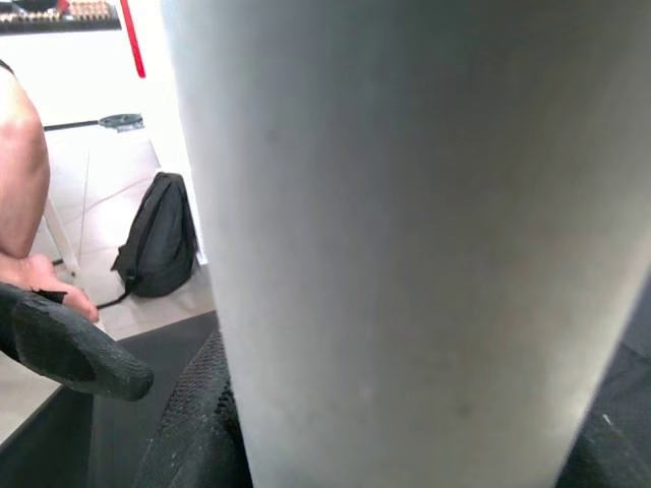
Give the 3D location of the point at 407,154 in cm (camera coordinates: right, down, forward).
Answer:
(0.8, -0.9, 4.2)

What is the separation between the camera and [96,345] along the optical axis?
147 millimetres

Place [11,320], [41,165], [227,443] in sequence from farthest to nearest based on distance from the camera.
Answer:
[41,165], [11,320], [227,443]

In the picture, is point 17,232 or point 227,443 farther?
point 17,232

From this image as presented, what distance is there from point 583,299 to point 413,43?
0.036 meters

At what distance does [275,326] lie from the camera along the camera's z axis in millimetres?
55

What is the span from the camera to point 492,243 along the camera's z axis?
0.148 feet

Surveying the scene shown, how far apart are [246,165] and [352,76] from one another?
0.63 inches

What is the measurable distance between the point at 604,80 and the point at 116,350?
161 mm

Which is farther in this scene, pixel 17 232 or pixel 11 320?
pixel 17 232

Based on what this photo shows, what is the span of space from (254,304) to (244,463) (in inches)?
1.13

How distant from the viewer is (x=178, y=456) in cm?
5.8

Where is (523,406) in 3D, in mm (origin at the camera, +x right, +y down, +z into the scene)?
(27, 22, 56)

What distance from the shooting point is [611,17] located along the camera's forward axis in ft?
0.125

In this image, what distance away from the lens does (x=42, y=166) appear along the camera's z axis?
2.558 ft

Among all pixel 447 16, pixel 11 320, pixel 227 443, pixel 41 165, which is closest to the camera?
pixel 447 16

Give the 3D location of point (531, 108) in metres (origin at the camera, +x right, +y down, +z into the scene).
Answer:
(0.020, -0.013, 0.040)

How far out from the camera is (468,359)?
2.00 inches

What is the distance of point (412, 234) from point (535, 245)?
0.014 m

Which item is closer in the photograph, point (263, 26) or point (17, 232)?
point (263, 26)

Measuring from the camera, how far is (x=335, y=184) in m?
0.045

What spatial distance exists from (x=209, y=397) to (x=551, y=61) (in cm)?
6.4

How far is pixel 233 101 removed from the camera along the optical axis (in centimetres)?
4.6
